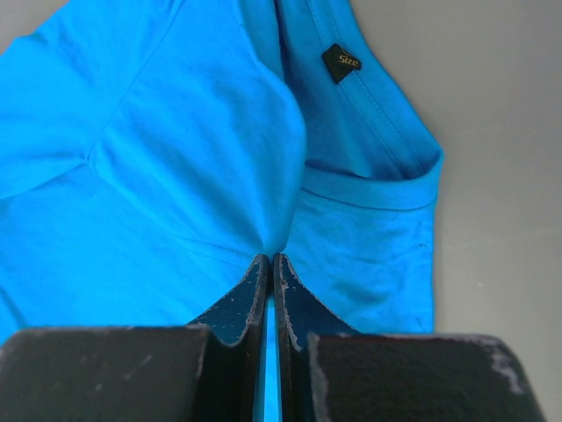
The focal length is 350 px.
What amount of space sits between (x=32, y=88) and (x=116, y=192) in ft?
0.344

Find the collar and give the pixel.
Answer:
(270, 256)

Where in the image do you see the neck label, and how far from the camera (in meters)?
[339, 63], 0.177 meters

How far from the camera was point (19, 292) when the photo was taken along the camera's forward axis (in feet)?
1.334

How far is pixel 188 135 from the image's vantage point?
0.229 meters

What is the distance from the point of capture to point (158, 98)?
0.237 m

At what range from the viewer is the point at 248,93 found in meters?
0.196

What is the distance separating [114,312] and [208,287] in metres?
0.130

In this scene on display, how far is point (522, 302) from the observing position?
7.26 inches

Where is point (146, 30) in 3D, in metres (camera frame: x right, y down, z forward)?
(-0.089, -0.121, 0.225)

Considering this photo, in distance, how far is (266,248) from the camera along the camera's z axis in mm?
158

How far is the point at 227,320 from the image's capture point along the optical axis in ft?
0.258

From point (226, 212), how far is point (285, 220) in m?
0.064

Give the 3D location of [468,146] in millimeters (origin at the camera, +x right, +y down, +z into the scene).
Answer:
(96, -34, 174)

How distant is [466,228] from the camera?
0.185 meters

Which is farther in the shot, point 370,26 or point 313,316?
point 370,26

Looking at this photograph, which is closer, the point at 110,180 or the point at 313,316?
the point at 313,316

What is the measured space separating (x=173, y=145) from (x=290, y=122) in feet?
0.335
